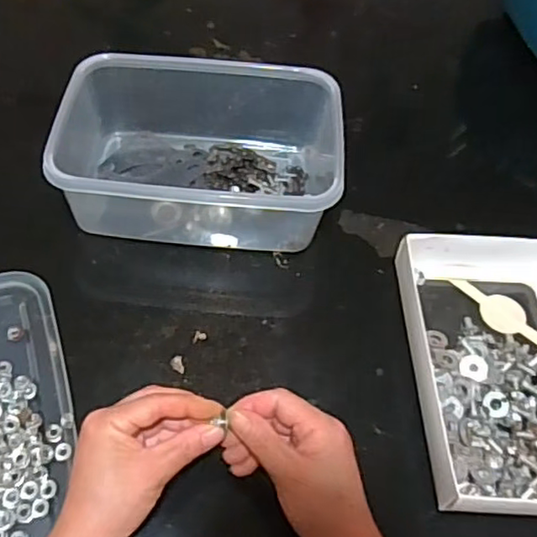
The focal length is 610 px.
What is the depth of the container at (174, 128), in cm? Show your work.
Endpoints: (45, 141), (344, 166)
Real span ≈ 28.2 cm
Apparent span = √((344 − 45)² + (166 − 141)²) = 300 px
Distance = focal length × real span / apparent span = 610 × 28.2 / 300 = 57.3 cm
